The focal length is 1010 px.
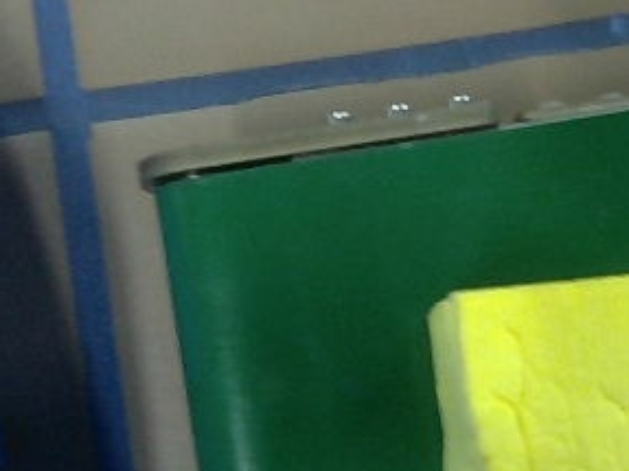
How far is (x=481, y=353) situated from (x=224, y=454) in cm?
6.6

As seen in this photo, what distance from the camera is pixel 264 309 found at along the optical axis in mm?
222

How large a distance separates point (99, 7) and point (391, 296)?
0.139 metres

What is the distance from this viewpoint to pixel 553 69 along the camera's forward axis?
295mm

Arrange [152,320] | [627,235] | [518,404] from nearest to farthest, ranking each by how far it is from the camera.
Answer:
[518,404]
[627,235]
[152,320]

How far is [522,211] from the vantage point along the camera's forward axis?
22.0cm

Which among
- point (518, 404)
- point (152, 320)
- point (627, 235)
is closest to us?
point (518, 404)

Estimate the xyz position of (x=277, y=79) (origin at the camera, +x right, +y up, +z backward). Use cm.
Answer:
(-1.1, 4.5, -29.8)

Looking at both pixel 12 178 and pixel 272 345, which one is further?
pixel 12 178

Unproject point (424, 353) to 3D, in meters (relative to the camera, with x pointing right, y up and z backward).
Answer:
(0.024, -0.026, -0.218)

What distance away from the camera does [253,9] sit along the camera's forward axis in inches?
11.86

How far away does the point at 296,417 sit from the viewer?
219mm

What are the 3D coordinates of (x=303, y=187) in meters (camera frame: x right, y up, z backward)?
(-0.002, 0.011, -0.223)

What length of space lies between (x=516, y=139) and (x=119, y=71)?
0.428 ft

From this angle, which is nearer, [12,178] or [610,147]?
[610,147]

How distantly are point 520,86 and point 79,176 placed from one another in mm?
129

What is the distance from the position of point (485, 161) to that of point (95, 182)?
12.5 centimetres

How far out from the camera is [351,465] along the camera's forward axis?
21.8 centimetres

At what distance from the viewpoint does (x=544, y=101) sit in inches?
11.59

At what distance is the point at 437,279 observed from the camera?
8.65 inches

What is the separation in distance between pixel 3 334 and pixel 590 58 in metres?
0.185

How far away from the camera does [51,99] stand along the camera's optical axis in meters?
0.301
